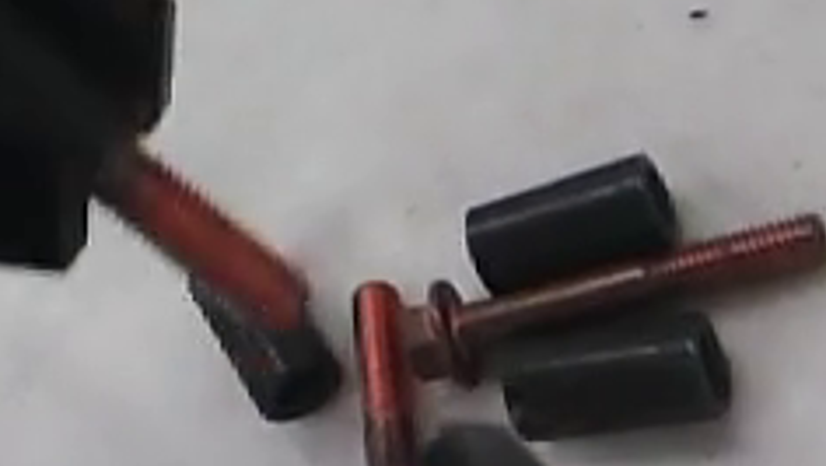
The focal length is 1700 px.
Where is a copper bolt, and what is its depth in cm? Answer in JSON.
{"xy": [449, 334], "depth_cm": 30.5}
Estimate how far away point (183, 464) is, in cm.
33.6
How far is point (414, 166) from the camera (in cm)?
33.9
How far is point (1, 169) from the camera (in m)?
0.176
